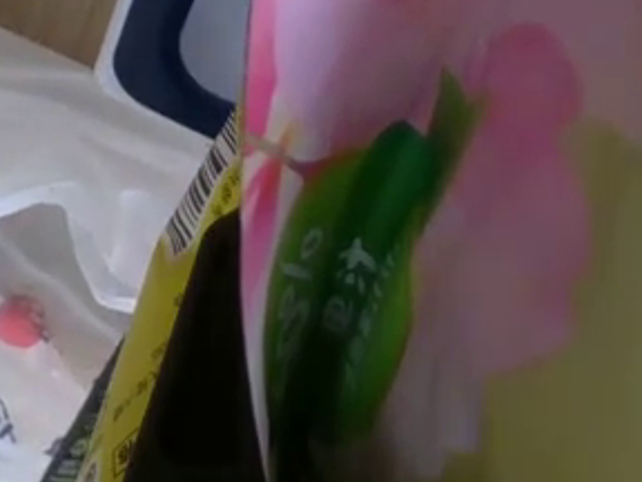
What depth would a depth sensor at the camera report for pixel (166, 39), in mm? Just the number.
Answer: 153
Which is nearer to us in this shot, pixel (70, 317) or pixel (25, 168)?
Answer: pixel (25, 168)
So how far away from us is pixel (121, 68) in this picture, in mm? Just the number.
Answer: 159
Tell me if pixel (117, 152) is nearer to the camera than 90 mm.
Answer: Nope.
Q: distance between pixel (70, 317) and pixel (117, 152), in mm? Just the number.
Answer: 146
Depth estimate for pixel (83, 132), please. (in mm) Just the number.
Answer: 228
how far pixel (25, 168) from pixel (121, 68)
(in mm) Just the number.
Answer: 77
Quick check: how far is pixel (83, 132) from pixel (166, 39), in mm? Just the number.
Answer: 87
